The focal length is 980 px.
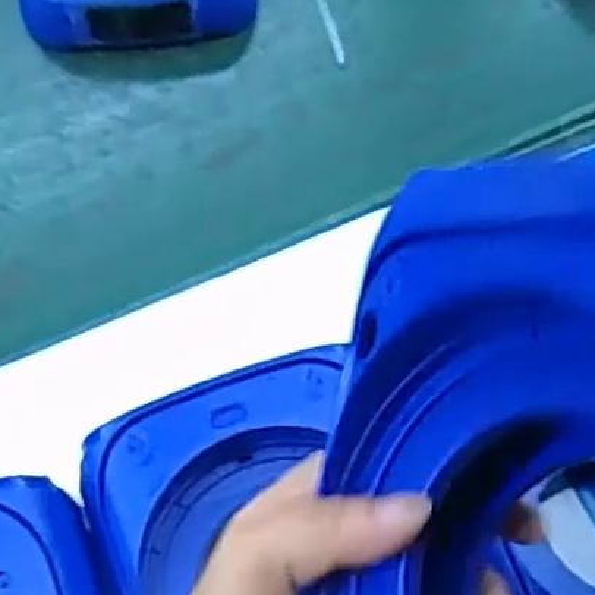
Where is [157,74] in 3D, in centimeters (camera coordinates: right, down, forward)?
(-9.5, -15.2, 72.9)

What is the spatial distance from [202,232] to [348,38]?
176 millimetres

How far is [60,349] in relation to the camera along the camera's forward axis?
0.632 metres

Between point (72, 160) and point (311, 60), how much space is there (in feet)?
0.590

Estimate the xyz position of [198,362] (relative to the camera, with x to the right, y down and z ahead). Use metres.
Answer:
(-0.062, 0.043, 0.631)

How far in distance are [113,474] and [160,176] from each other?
0.844ft

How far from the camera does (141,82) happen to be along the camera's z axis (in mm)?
726

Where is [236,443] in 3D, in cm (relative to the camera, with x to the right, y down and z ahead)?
(-3.0, 7.4, 48.8)

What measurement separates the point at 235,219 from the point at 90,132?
0.370 feet

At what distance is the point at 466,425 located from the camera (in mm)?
290

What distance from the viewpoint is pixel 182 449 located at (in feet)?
1.617

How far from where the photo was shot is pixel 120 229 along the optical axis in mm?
681

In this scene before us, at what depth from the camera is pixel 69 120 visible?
0.707 m

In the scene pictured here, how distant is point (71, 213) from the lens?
0.678m

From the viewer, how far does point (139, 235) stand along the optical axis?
683mm

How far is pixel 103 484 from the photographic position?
1.624 ft
